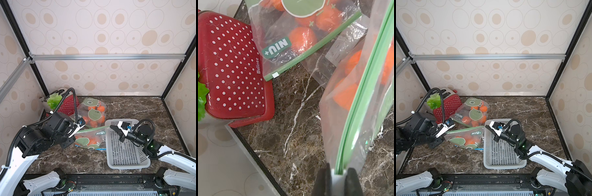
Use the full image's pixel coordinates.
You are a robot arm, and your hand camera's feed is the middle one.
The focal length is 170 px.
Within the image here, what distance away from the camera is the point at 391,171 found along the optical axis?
35.4 centimetres

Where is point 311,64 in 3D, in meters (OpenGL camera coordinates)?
(0.047, 0.087, -0.464)

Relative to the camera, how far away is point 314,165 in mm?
464

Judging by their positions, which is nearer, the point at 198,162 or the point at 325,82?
the point at 325,82

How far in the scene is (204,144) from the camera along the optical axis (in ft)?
2.05

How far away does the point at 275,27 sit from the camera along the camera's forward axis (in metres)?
0.40

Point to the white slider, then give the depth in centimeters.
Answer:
[338,178], 8.8 centimeters

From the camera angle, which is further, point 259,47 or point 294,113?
point 294,113

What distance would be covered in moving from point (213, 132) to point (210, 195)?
0.705ft

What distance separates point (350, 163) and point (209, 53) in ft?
1.30

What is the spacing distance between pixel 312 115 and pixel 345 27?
0.756 feet

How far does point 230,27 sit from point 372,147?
0.45 metres

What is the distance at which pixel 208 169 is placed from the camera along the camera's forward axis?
566 mm

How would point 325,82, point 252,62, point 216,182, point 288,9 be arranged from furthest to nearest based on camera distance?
point 216,182 → point 252,62 → point 325,82 → point 288,9

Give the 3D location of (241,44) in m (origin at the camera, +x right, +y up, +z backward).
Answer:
(-0.134, 0.131, -0.475)

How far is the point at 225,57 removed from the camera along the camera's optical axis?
1.418 ft

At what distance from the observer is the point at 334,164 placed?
9.5 cm

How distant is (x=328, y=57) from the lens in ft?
1.43
